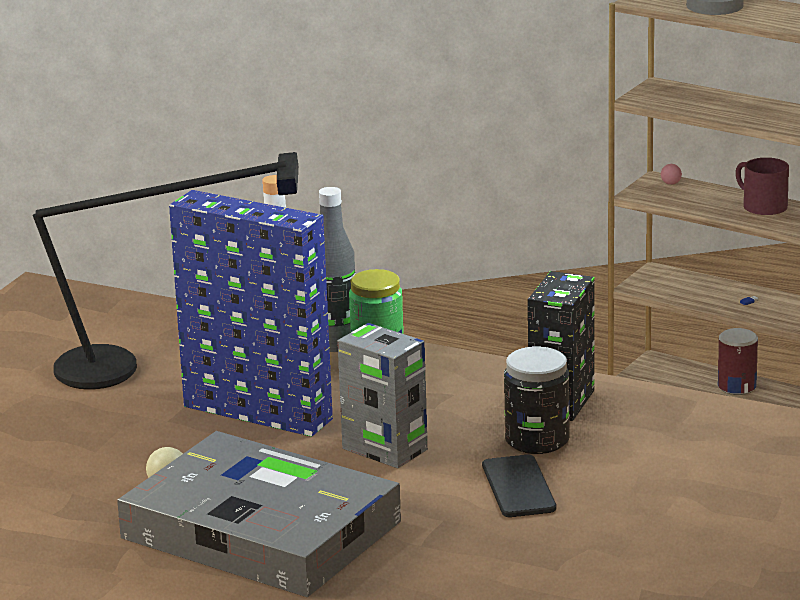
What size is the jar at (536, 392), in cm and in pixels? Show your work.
Physical size ≈ 13.6 cm
Edge pixels: (536, 347), (536, 453)
Size in pixels = 453 − 347 = 106 px
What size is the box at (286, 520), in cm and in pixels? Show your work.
Physical size ≈ 29.3 cm
Edge pixels: (145, 480), (370, 545)
Size in pixels = √((370 − 145)² + (545 − 480)²) = 234 px
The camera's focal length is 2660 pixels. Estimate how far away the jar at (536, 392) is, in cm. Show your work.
Depth = focal length × physical size / size in pixels = 2660 × 13.6 / 106 = 341.3 cm
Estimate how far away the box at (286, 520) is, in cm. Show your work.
Depth = focal length × physical size / size in pixels = 2660 × 29.3 / 234 = 333.1 cm
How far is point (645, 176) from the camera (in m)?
5.065
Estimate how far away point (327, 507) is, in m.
3.197
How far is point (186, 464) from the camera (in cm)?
330.5
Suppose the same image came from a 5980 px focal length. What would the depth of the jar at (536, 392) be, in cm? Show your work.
Depth = focal length × physical size / size in pixels = 5980 × 13.6 / 106 = 767.2 cm
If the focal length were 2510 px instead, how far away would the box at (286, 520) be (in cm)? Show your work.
Depth = focal length × physical size / size in pixels = 2510 × 29.3 / 234 = 314.3 cm
